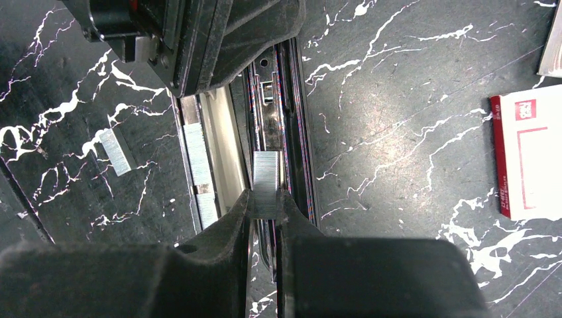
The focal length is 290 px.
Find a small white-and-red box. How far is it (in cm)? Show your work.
Pixel: (527, 110)
Opposite edges: (525, 91), (525, 218)
Apparent size = 218 − 91 = 127 px
Real size ≈ 6.7 cm
Depth = focal length × real size ÷ apparent size = 290 × 6.7 ÷ 127 = 15.3 cm
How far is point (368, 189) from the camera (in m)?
0.18
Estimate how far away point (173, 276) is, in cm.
4.2
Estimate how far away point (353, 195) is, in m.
0.18
